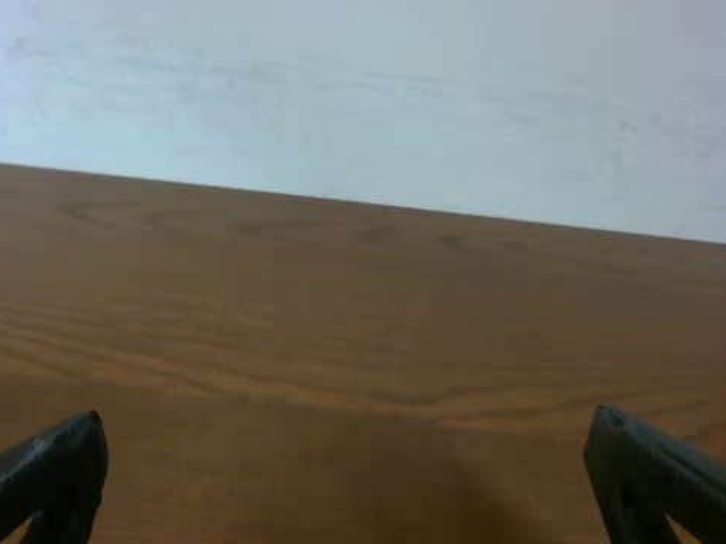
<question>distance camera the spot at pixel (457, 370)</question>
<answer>The camera is 367mm from the spot at pixel (457, 370).</answer>
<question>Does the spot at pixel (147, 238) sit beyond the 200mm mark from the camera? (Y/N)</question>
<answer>Y</answer>
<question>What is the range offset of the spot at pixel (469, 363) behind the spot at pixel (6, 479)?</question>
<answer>About 308mm further away.</answer>
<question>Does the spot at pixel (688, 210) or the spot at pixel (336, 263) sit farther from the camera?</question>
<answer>My answer is the spot at pixel (688, 210).</answer>
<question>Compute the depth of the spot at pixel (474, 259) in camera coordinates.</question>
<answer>It's 518mm away.</answer>
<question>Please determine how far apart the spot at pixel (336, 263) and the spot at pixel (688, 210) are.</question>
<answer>That's roughly 436mm.</answer>
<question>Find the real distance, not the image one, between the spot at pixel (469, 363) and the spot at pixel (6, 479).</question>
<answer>The distance is about 337mm.</answer>
